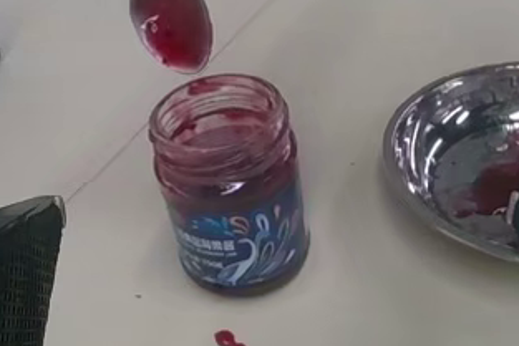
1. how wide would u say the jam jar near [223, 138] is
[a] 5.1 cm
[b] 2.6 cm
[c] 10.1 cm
[a]
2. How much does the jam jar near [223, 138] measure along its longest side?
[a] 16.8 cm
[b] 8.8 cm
[b]
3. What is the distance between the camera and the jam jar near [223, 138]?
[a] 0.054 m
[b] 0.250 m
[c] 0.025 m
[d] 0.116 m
[b]
